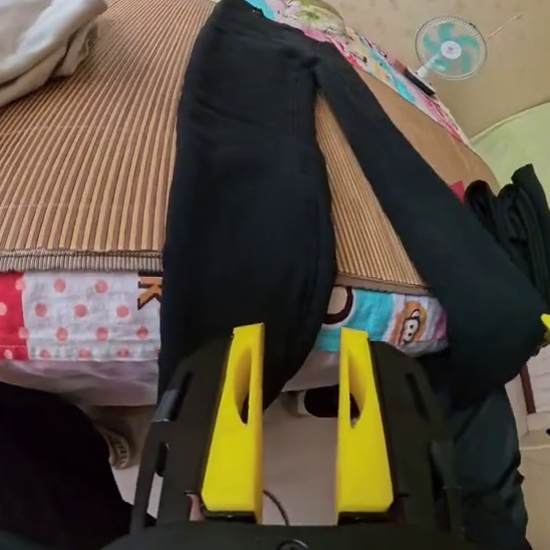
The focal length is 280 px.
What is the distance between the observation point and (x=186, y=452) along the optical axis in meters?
0.07

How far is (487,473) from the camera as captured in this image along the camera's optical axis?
262 mm

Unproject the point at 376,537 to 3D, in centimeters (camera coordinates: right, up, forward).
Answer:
(1.9, -5.1, 3.7)

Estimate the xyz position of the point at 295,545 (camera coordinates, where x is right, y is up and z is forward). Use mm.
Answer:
(3, -52, 38)

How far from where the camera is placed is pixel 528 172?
0.50 metres

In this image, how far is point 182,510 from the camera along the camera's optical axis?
5.0 cm

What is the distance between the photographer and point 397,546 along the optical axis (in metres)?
0.03

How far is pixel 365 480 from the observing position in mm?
56

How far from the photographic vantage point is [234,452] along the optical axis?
0.07 m

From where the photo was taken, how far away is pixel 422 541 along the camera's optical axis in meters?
0.03

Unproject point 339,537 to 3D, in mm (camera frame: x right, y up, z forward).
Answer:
(12, -51, 38)

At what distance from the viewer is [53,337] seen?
17.8 centimetres
